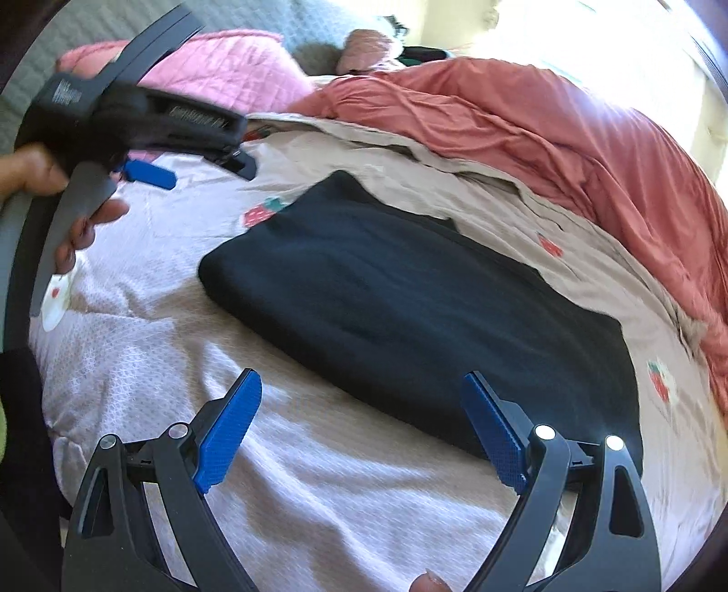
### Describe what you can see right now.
A folded black cloth lies on a bed with a pale strawberry-patterned cover, with reddish and pink bedding behind it, my blue-padded gripper fingers in front, and a person's hand holding another gripper on the left.

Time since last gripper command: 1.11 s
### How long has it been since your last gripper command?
1.11 s

### What's the distance from my viewpoint to the rumpled salmon duvet seen at (x=546, y=132) in centimeters? A rough figure will do. Use a full sentence.
The rumpled salmon duvet seen at (x=546, y=132) appears at a camera distance of 43cm.

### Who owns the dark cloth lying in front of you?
Can't tell from the photo.

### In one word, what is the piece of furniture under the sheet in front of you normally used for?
Sleeping

